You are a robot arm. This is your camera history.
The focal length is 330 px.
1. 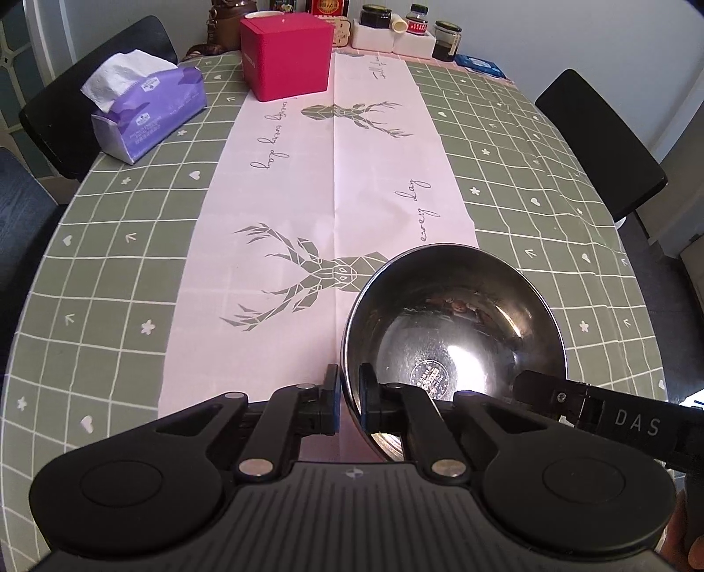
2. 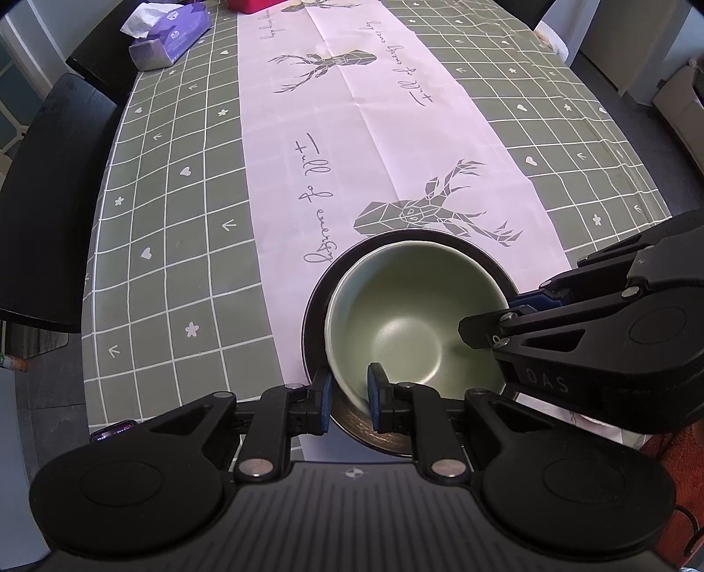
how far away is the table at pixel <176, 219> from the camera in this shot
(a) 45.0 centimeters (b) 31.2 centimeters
(b)
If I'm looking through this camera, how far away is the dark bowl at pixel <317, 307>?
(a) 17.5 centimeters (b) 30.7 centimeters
(a)
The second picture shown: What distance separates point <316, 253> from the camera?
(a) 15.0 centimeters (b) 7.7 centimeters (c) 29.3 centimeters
(c)
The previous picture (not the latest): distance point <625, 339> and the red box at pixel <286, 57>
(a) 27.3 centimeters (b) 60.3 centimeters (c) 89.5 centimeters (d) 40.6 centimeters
(b)
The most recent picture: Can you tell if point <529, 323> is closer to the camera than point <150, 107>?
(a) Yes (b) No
(a)
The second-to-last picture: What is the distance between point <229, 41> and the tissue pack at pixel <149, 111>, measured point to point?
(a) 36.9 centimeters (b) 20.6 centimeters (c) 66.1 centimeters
(a)
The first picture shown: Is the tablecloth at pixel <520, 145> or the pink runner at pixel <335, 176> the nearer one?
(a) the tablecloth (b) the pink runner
(b)
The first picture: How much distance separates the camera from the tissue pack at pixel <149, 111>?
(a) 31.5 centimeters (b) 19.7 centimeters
(a)
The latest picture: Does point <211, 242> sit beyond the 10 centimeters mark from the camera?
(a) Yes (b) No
(a)
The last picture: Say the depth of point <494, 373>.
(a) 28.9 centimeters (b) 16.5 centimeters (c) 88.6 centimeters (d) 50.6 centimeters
(b)
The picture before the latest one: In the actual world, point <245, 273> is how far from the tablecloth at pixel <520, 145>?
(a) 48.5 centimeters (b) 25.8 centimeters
(a)
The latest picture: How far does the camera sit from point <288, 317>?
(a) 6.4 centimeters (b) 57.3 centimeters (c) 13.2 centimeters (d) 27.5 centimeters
(d)
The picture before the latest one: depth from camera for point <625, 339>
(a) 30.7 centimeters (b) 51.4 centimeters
(a)
